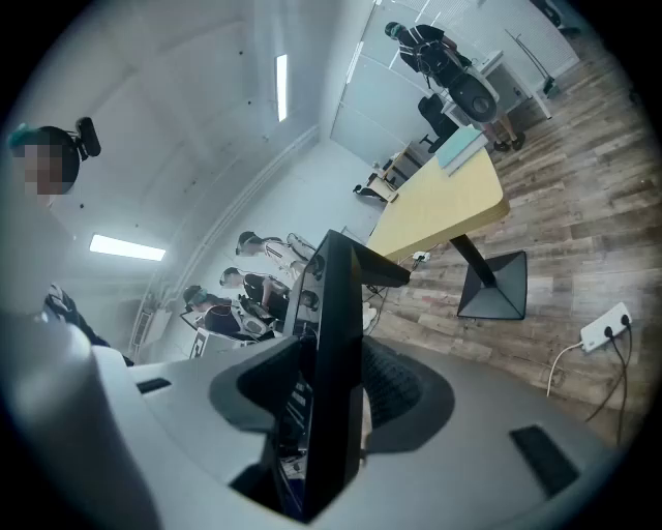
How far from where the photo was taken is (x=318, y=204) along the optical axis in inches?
140.25

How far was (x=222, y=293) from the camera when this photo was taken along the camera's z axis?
314.1cm

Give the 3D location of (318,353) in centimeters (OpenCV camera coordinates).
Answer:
(-0.8, 5.9, 9.3)

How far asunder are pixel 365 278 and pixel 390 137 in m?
3.72

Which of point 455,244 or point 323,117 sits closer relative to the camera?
point 455,244

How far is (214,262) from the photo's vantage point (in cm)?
313.8

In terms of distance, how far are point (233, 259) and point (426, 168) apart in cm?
375.4

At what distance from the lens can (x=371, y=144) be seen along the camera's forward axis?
9.756 feet

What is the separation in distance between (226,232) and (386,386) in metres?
4.08

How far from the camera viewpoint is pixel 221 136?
215.9cm

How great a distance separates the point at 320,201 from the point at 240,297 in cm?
297.8

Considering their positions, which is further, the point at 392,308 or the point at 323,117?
the point at 323,117

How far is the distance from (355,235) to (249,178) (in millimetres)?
2708

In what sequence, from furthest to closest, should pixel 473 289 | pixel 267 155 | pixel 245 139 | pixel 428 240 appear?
1. pixel 267 155
2. pixel 245 139
3. pixel 473 289
4. pixel 428 240

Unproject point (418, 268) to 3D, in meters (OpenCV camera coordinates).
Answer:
(0.857, 0.055, 1.417)

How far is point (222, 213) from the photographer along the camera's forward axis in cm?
275.7

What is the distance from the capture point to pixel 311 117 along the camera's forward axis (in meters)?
2.94

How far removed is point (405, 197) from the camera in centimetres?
67.4

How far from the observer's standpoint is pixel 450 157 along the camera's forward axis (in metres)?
0.37

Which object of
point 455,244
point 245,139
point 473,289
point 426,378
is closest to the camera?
point 426,378

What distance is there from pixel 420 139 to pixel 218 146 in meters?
3.89

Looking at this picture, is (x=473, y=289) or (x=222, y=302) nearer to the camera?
(x=473, y=289)

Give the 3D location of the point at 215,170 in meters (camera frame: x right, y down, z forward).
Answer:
(-2.437, -1.961, 2.574)
